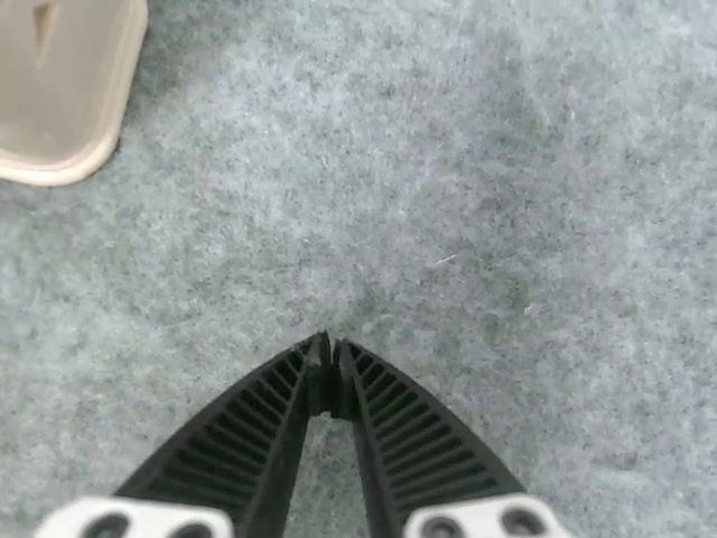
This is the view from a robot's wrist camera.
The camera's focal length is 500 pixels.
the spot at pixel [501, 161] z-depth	169 mm.
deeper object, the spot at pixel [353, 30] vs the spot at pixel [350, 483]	The spot at pixel [353, 30].
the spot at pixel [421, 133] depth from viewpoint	166 mm.
